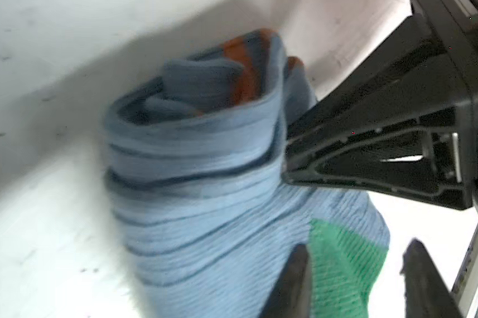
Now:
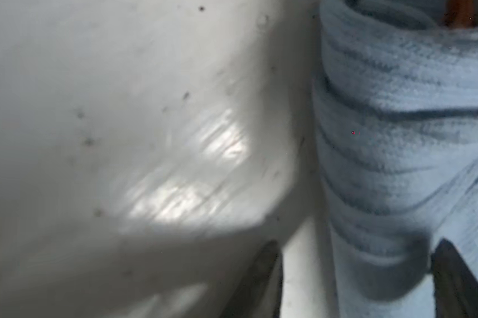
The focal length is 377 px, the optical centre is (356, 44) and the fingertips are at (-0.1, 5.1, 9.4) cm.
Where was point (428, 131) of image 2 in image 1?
[171, 192]
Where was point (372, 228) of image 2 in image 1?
[150, 267]
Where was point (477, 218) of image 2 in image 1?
[275, 249]
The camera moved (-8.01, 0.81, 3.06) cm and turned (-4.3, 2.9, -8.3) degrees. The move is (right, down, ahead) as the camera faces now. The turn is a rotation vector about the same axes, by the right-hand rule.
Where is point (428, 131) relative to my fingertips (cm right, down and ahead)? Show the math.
Match in image 1: (171, 192)
Lens distortion: small
Corrected for the turn = (171, 192) rotated by (4.3, -2.9, 8.3) degrees = (134, 135)
Parallax in x = 134 - 428 = -294 px
Pixels from centre = 134 - 356 = -222 px
Depth = (focal length * move right - pixels from centre * move ahead) / parallax = (377 * (-8.01) - (-222) * 3.06) / (-294) = (-3019.77 - (-679.32)) / (-294) = -2340.45 / (-294) = 8.0 cm
Right of the camera = (x - centre x) * depth / focal length = (428 - 356) * 8.0 / 377 = 1.5 cm
Down from the camera = (y - centre y) * depth / focal length = (131 - 44) * 8.0 / 377 = 1.8 cm
Offset = (right, down, depth) - fingertips = (1.5, 1.8, 8.0) - (-0.1, 5.1, 9.4) = (1.6, -3.3, -1.4) cm
Would the fingertips close on that exact spot? no
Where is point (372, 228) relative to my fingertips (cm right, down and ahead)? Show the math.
Match in image 1: (150, 267)
Lens distortion: small
Corrected for the turn = (150, 267) rotated by (4.3, -2.9, 8.3) degrees = (105, 204)
Parallax in x = 105 - 372 = -267 px
Pixels from centre = 105 - 356 = -251 px
Depth = (focal length * move right - pixels from centre * move ahead) / parallax = (377 * (-8.01) - (-251) * 3.06) / (-267) = (-3019.77 - (-768.06)) / (-267) = -2251.71 / (-267) = 8.4 cm
Right of the camera: about 0.4 cm
Down from the camera: about 3.9 cm
Offset = (right, down, depth) - fingertips = (0.4, 3.9, 8.4) - (-0.1, 5.1, 9.4) = (0.5, -1.2, -1.0) cm
Would the fingertips close on that exact spot? maybe
